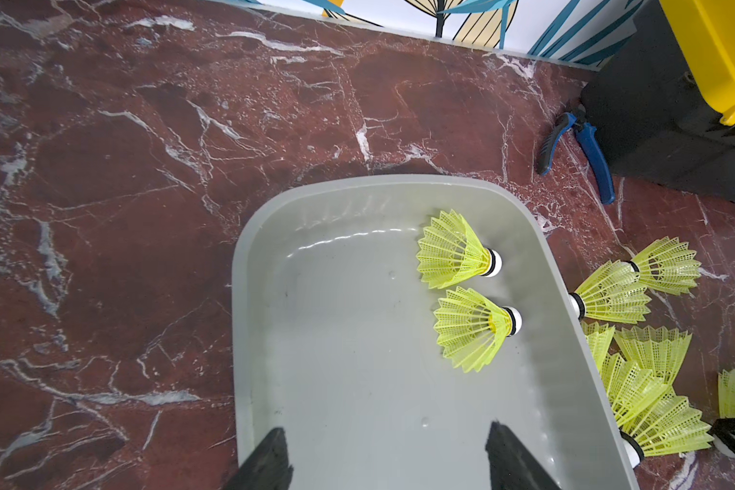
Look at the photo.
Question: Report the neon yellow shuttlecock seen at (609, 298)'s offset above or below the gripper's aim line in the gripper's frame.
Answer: For the arm to point straight at the neon yellow shuttlecock seen at (609, 298), its up/down shift in gripper coordinates is 9.2 cm down.

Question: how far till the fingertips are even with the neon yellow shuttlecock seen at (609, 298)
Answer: Roughly 20.7 cm.

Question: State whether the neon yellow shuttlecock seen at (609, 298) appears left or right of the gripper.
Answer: For the neon yellow shuttlecock seen at (609, 298), it's right.

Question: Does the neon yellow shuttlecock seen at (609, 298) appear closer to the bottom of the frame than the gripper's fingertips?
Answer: No.

